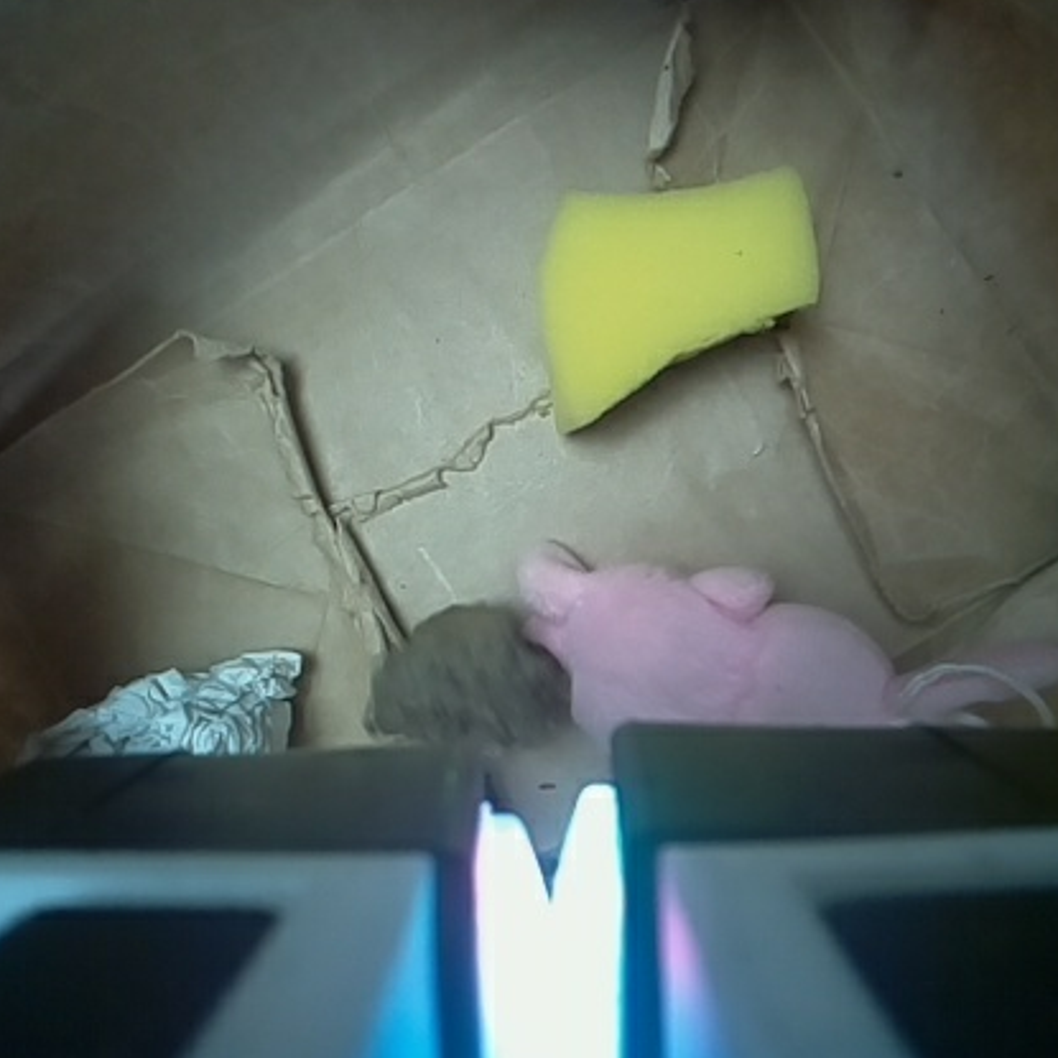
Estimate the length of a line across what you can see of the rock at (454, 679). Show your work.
Real size ≈ 4.0 cm
Edge pixels: (373, 679), (567, 679)
Size in pixels = 567 - 373 = 194 px
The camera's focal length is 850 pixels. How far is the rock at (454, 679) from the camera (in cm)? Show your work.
Distance = focal length * real size / size in pixels = 850 * 4.0 / 194 = 17.5 cm
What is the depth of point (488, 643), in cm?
17.6
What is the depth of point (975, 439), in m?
0.18
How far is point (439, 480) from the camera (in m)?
0.20
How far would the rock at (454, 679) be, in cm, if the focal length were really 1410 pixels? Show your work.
Distance = focal length * real size / size in pixels = 1410 * 4.0 / 194 = 29.1 cm
